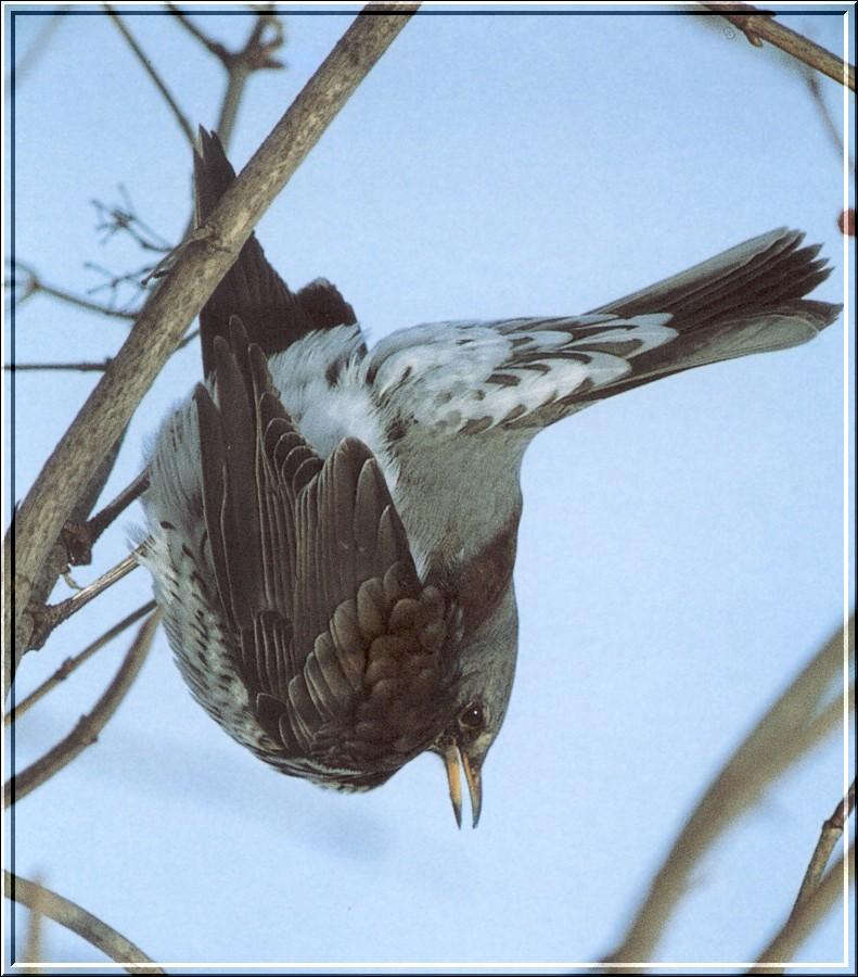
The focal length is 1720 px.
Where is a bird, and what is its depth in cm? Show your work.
Pixel: (394, 493)
Endpoints: (182, 672), (801, 232)
Size in pixels = √((801 - 182)² + (672 - 232)²) = 759 px
Actual size ≈ 20.0 cm
Depth = focal length × actual size / size in pixels = 1720 × 20.0 / 759 = 45.3 cm
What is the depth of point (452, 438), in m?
0.453
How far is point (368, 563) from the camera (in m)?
0.442
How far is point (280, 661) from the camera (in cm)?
44.8
